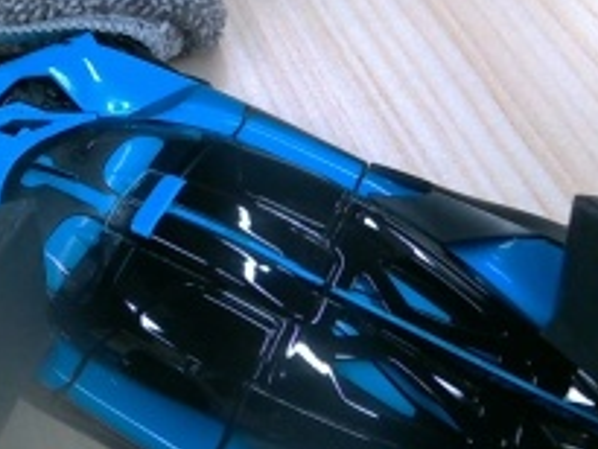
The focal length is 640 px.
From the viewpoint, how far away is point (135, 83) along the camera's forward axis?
4.60 inches

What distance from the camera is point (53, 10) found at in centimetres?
13.5

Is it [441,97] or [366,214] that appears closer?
[366,214]

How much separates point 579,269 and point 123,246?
0.199 ft

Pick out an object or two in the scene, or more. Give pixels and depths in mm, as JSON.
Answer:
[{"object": "blue toy car", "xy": [240, 284], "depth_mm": 89}]

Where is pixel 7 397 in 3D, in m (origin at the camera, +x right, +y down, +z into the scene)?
(-0.034, 0.020, 0.072)

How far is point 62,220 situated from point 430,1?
0.380ft

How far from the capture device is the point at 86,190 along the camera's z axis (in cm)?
10.0

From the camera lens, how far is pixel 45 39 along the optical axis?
13.1 centimetres

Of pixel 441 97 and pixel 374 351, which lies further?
pixel 441 97

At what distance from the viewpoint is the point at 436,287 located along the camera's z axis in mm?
96

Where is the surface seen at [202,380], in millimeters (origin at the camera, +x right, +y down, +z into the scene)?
(-13, 21, 86)

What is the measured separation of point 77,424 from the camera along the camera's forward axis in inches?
3.42

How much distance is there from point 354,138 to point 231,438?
3.16 inches

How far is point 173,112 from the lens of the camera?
11.3 centimetres

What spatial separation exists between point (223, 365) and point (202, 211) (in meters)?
0.02

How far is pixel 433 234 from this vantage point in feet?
0.33

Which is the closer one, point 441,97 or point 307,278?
point 307,278
